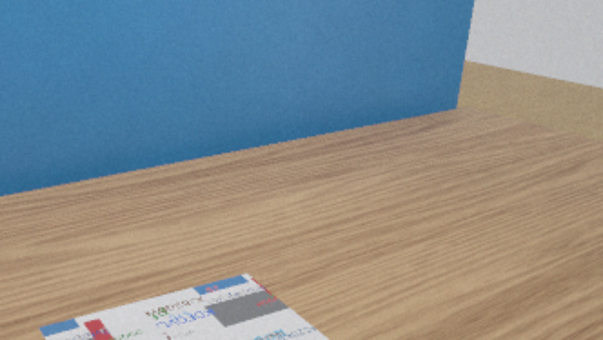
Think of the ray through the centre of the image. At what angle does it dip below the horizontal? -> 19°
